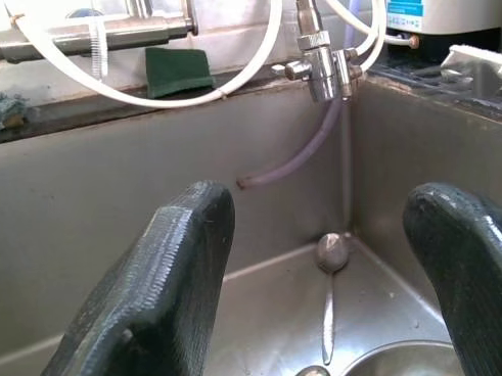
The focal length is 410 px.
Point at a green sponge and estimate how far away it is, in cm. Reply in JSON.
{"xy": [174, 69], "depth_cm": 41.1}
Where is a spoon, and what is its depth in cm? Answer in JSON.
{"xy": [330, 257], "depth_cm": 48.3}
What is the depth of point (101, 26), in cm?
32.9
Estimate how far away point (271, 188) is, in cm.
46.1
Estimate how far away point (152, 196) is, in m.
0.404
